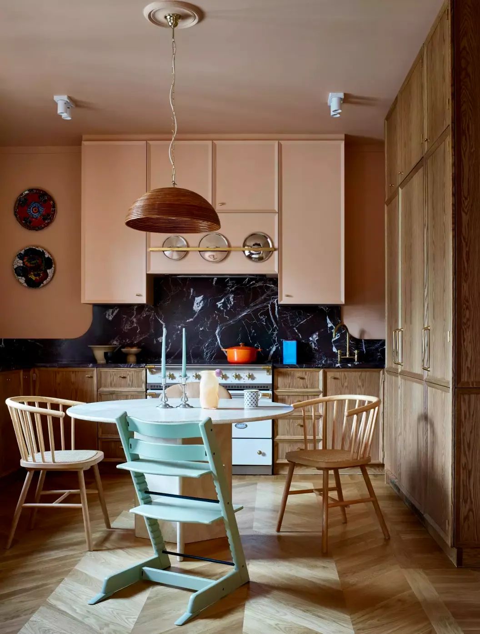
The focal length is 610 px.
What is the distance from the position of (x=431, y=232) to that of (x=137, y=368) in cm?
250

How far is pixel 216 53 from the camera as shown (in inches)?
139

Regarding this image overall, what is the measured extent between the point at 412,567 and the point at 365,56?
9.23 feet

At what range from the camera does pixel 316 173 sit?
4.88 m

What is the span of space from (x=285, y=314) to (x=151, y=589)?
3.02 meters

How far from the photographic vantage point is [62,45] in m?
3.43

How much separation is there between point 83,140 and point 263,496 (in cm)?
314

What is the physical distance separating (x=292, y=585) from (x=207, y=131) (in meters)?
3.51

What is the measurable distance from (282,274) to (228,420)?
2.42 m

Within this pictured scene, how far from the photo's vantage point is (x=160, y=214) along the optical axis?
9.50 feet

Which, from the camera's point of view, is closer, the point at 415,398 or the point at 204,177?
the point at 415,398

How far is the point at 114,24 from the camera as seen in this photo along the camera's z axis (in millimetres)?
3193

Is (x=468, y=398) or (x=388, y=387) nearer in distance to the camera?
(x=468, y=398)

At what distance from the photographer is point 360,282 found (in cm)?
527

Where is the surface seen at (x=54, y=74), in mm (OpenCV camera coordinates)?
(-1167, -1524, 3803)

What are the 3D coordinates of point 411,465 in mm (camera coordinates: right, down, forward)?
(1035, 893, 3650)

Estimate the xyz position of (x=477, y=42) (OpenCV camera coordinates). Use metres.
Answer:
(1.12, -1.30, 2.87)

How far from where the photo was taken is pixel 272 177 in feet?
16.0

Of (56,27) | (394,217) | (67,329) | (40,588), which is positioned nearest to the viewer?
(40,588)

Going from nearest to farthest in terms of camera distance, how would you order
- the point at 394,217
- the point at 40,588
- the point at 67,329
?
the point at 40,588 → the point at 394,217 → the point at 67,329

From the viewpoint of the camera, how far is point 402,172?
13.0ft

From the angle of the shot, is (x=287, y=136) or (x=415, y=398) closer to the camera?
(x=415, y=398)

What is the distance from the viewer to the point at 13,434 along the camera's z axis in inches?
182
